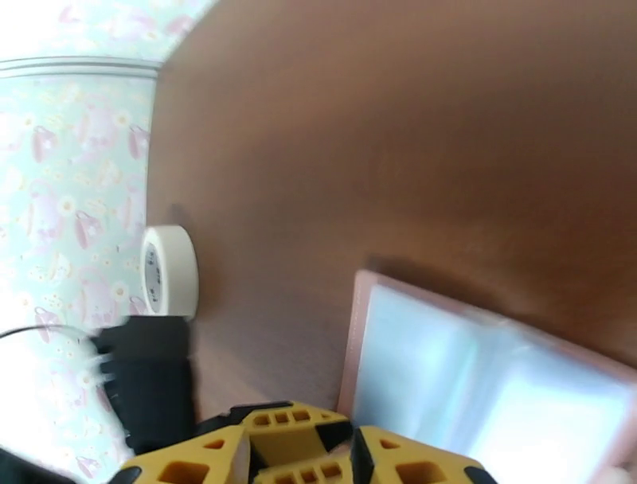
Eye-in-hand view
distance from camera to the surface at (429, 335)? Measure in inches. 5.7
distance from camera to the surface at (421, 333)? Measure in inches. 5.8
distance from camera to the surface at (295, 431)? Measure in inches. 6.5
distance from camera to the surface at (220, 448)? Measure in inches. 2.9
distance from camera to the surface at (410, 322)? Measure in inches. 6.0
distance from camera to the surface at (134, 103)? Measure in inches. 19.5
